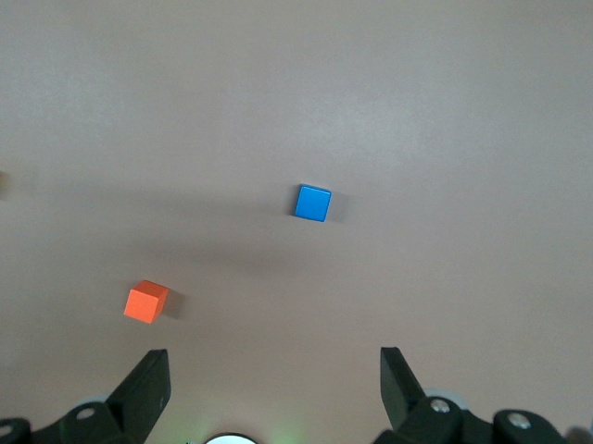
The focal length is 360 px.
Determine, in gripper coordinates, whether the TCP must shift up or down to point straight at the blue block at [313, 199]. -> up
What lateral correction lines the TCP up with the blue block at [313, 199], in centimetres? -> right by 3.8
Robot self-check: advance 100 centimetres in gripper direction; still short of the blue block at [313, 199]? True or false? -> False
